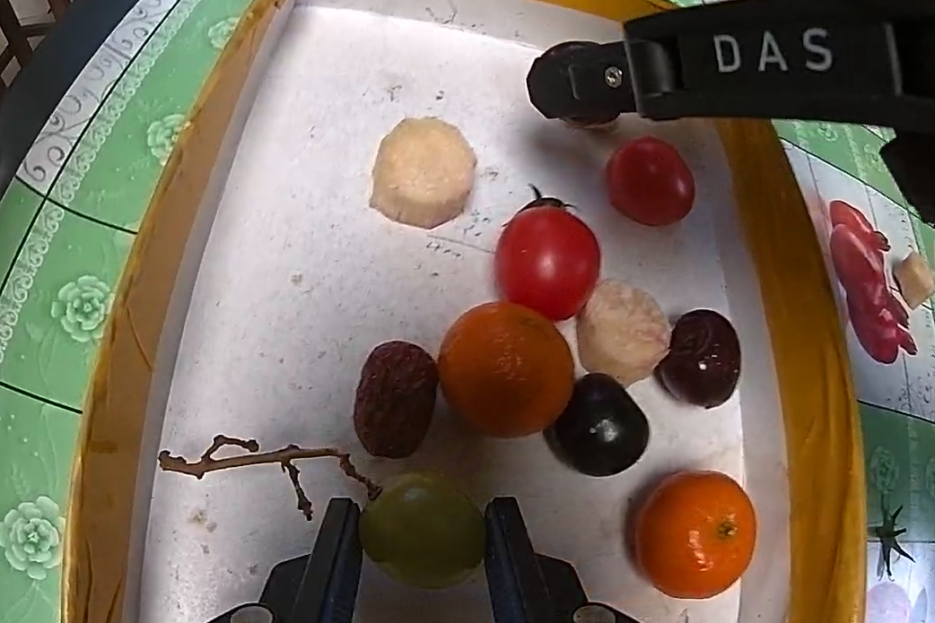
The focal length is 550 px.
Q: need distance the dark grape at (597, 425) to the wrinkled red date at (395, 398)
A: About 5 centimetres
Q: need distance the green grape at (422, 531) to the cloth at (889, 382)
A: About 23 centimetres
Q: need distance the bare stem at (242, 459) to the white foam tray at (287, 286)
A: About 5 centimetres
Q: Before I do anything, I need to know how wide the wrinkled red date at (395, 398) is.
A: About 2 centimetres
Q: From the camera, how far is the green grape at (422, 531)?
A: About 11 centimetres
